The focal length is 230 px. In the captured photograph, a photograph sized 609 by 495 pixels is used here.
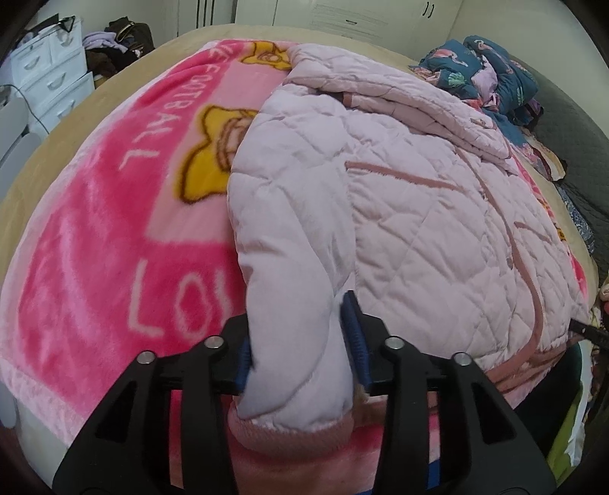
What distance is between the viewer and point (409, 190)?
17.7 cm

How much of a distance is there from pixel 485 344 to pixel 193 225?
23.0cm

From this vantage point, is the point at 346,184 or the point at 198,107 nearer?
the point at 346,184

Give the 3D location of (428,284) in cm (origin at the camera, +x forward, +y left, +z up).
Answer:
(13.1, -7.8, -2.7)

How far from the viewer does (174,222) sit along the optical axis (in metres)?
0.15

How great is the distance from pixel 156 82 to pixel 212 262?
36.1 centimetres

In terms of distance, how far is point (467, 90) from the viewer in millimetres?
675

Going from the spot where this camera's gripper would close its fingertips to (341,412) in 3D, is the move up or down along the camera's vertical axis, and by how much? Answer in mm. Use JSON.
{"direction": "down", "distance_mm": 33}

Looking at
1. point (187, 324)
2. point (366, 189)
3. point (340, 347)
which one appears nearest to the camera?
point (340, 347)

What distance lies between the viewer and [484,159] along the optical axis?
321 mm

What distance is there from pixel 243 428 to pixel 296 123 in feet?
0.75

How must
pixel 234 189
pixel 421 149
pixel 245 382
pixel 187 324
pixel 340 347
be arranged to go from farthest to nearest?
pixel 421 149, pixel 234 189, pixel 187 324, pixel 340 347, pixel 245 382

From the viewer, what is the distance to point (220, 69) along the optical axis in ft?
1.11

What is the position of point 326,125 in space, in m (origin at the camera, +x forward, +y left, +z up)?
(0.213, -0.022, 0.117)

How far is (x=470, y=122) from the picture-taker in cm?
33.2

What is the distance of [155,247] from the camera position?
139 mm

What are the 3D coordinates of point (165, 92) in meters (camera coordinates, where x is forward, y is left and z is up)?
(0.265, 0.217, 0.235)

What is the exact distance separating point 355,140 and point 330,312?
0.17 meters

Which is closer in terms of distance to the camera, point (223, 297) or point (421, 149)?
point (223, 297)

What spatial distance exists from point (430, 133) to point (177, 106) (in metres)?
0.38

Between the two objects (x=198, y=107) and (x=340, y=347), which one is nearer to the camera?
(x=340, y=347)

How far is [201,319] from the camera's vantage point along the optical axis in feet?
0.41

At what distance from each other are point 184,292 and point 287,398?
0.308 feet

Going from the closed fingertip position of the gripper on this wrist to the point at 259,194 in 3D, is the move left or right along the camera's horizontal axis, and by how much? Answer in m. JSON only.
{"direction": "left", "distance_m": 0.026}

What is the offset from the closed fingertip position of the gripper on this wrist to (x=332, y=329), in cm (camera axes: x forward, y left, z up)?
(-3.3, -1.3, -0.4)

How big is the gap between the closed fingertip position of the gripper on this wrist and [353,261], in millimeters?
38

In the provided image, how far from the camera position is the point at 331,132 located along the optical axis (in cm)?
20.7
